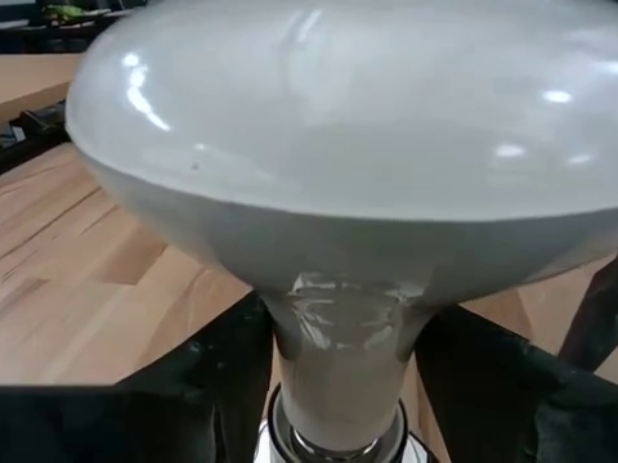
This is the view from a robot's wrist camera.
Q1. Would you say the spot at (349,144) lies more than 0.1 m from where the camera is?
A: No
B: Yes
A1. A: No

Q2. What's the depth to the spot at (58,237)?
A: 0.05 m
B: 0.18 m
C: 0.10 m
D: 0.35 m
A2. D: 0.35 m

Q3. Ranking the spot at (152,279) and the spot at (388,369) by distance from the camera, which comes out farther?
A: the spot at (388,369)
B: the spot at (152,279)
A3. B: the spot at (152,279)

Q4. Camera-to-spot at (595,327) range?
A: 0.09 m
B: 0.16 m
C: 0.27 m
D: 0.05 m
A4. B: 0.16 m

Q5. delta depth the spot at (97,309) vs the spot at (289,364)?
A: 0.18 m
B: 0.34 m
C: 0.10 m
A5. A: 0.18 m

Q6. Estimate, in the real 3D scene, the distance from the spot at (289,364) to the spot at (152,279).
A: 0.11 m
B: 0.23 m
A6. B: 0.23 m

